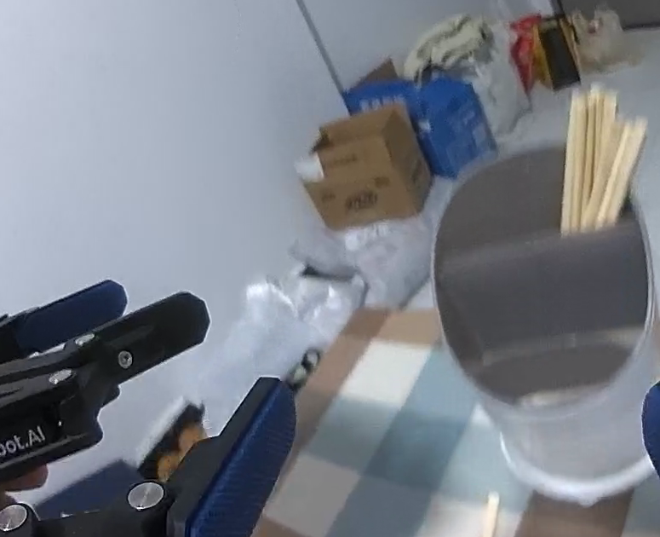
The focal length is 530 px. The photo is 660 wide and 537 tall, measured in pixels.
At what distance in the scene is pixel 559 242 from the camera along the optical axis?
0.235 m

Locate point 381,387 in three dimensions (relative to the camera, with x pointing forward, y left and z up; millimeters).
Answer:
(426, -40, -98)

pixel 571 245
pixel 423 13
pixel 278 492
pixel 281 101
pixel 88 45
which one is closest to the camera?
pixel 571 245

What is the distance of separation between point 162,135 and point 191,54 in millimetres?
201

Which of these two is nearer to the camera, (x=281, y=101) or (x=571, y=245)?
(x=571, y=245)

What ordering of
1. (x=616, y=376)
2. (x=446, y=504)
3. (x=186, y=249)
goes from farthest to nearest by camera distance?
1. (x=186, y=249)
2. (x=446, y=504)
3. (x=616, y=376)

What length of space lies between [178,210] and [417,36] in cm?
102.7

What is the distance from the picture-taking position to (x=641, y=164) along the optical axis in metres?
1.146

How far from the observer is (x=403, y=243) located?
117.4cm

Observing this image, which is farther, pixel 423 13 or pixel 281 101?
pixel 423 13

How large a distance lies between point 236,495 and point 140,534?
0.069 ft

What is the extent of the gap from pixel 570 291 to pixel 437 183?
111.2cm

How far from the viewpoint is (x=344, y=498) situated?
1.165 ft

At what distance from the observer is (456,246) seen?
0.884 feet

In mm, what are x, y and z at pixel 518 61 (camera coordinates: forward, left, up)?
(1691, -647, 747)

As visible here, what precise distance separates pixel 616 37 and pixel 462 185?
1.852m

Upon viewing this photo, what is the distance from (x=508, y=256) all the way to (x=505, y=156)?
0.055 m

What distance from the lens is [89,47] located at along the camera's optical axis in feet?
3.122

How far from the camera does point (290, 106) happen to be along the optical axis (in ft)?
4.326

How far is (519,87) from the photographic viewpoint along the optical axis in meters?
1.540

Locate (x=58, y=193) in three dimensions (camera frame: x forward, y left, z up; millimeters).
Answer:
(956, 561, 139)

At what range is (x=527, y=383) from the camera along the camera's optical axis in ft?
0.766

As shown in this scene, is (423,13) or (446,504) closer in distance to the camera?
(446,504)
